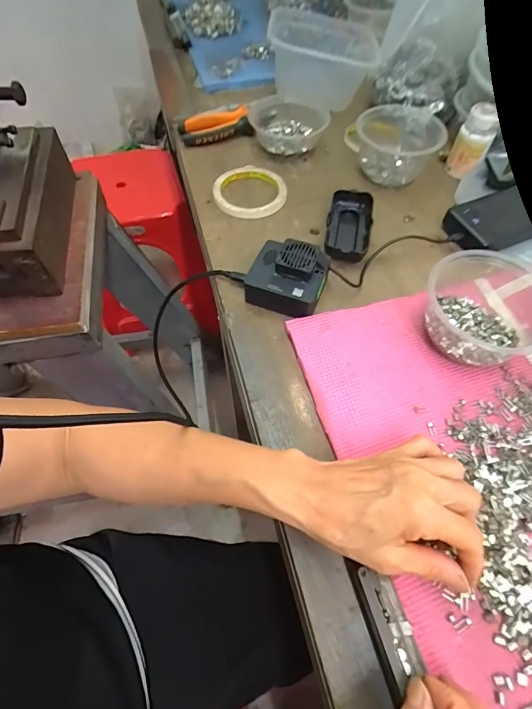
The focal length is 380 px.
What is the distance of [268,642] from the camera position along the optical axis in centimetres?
42.7

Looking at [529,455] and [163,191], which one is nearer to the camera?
[529,455]

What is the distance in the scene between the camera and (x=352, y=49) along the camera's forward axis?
0.658m

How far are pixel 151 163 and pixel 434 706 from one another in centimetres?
99.9

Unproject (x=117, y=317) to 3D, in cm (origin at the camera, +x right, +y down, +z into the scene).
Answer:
(-42.0, -10.5, 108.3)

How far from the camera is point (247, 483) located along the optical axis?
268 mm

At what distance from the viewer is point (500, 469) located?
318 mm

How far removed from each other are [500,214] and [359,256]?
0.618ft

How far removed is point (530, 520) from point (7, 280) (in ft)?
1.846

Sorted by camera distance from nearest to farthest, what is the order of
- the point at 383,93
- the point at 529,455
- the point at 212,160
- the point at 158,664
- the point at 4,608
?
the point at 4,608, the point at 529,455, the point at 158,664, the point at 212,160, the point at 383,93

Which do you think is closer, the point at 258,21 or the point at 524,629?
the point at 524,629

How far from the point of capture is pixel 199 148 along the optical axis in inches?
22.34

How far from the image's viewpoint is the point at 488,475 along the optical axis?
317 mm

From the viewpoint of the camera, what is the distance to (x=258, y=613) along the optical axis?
1.365ft

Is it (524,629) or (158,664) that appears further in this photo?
(158,664)

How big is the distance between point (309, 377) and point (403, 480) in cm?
14.3

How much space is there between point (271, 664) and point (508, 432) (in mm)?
366

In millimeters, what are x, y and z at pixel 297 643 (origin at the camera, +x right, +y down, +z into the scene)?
(36, 330, 438)

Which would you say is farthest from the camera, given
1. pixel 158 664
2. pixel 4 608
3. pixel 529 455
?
pixel 158 664

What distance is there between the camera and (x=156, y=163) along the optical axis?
88.5 centimetres

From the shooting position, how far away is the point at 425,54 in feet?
1.951

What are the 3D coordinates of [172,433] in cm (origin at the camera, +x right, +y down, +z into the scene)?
(-7.4, 6.2, 30.2)

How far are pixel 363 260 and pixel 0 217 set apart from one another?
0.395 m
